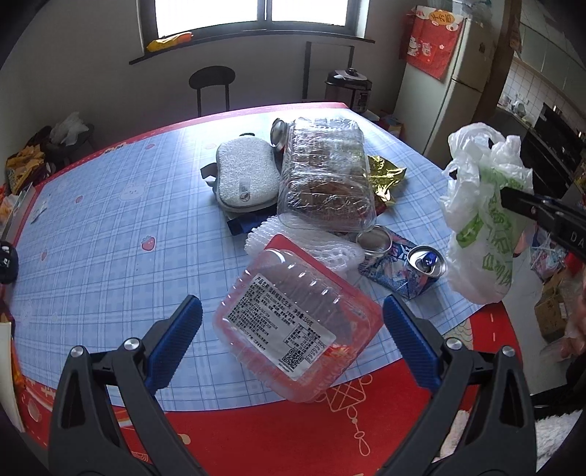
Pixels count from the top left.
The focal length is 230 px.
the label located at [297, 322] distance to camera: 16.2 cm
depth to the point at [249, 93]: 118.7 cm
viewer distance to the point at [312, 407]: 17.9 cm
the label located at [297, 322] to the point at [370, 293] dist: 13.1 cm
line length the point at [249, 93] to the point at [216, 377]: 144.5 cm
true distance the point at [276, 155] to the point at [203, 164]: 15.2 cm
